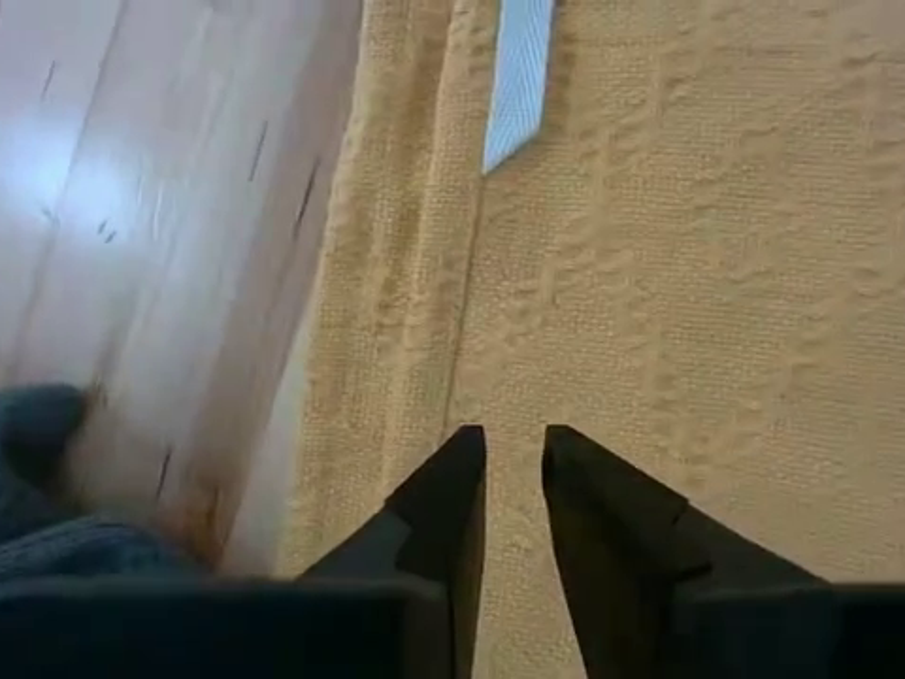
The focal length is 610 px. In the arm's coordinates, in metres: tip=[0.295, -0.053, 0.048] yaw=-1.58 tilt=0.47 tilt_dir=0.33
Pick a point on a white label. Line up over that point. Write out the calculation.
White label: pixel (515, 80)
Spot straight below the gripper: (532, 436)
Gap right in the picture ≈ -0.002 m
Gap up in the picture ≈ 0.095 m
Picture right, in the arm's axes = (cos(yaw), sin(yaw)) = (cos(-1.58), sin(-1.58)) = (-0.009, -1.000)
Picture up, in the arm's axes = (-sin(yaw), cos(yaw)) = (1.000, -0.009)
Move = gap right · picture right + gap up · picture up = -0.002 · (-0.009, -1.000) + 0.095 · (1.000, -0.009) = (0.095, 0.001) m
New position = tip + move = (0.295, -0.053) + (0.095, 0.001) = (0.390, -0.052) m
Length of the move = √(0.095² + 0.001²) = 0.095 m
Lined up already (within 0.02 m)? 0.095 ≥ 0.02, so no
